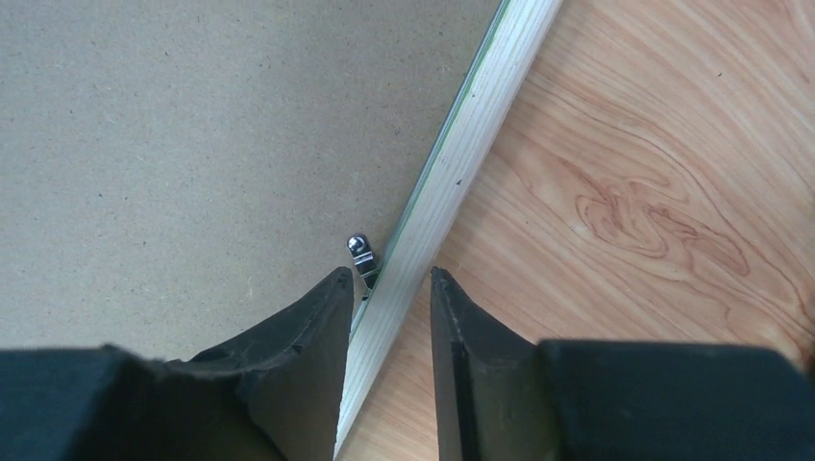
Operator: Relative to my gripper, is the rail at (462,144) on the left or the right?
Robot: Right
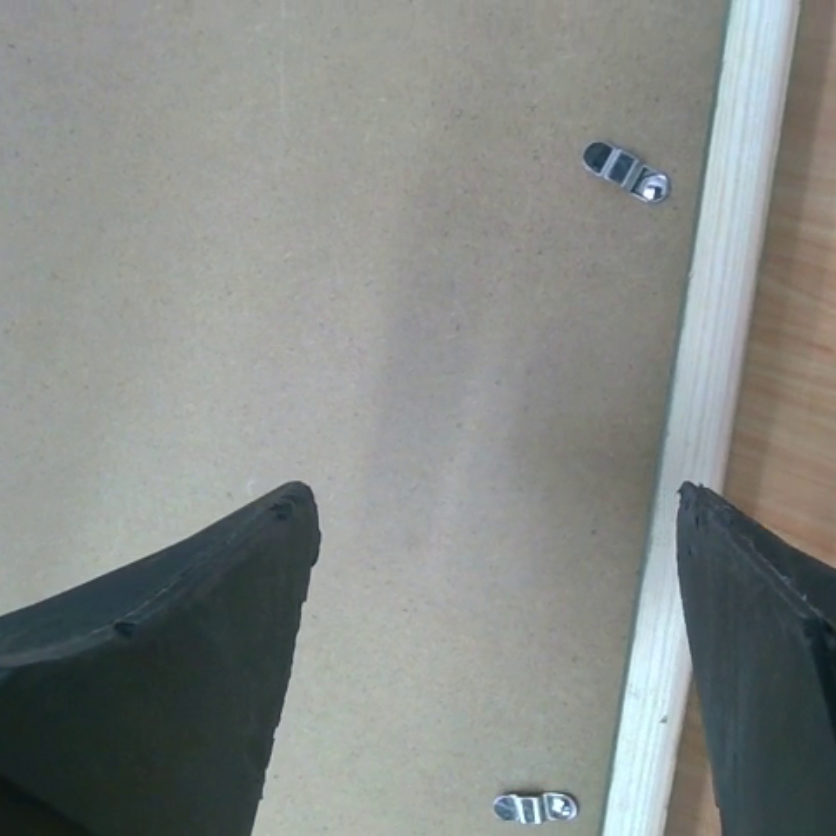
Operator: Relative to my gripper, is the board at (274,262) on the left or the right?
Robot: Left
